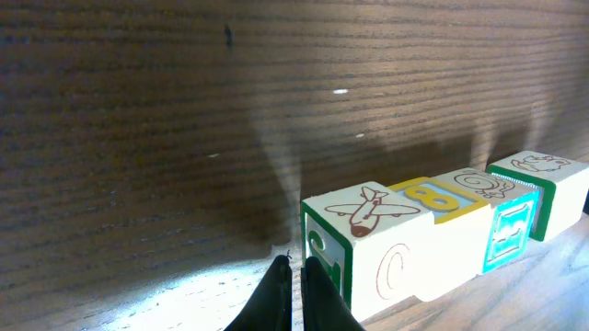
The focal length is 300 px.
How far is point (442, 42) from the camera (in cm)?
11.1
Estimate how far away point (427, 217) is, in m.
0.09
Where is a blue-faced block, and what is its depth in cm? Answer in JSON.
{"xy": [512, 197], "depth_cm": 10.8}
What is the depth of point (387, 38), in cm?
9.9
